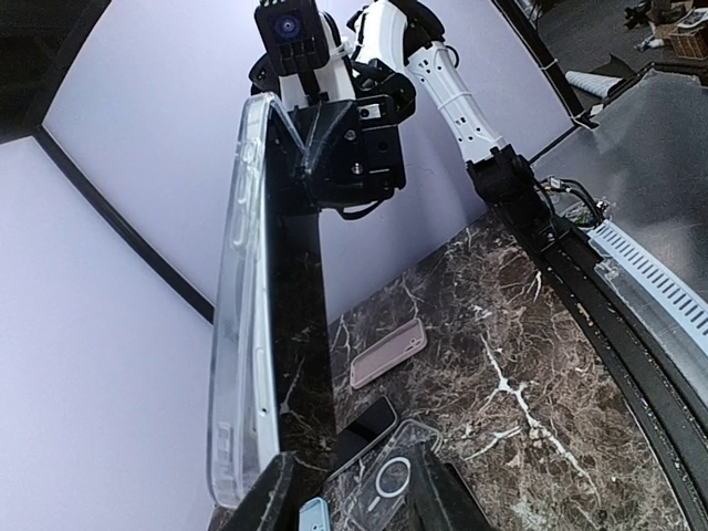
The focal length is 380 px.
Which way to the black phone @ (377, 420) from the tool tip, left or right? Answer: The black phone @ (377, 420) lies to the gripper's right.
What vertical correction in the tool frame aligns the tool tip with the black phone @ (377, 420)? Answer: The up/down offset of the black phone @ (377, 420) from the tool axis, in gripper coordinates, is 31.4 cm down.
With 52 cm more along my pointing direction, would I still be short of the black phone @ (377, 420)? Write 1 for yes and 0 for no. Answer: 0
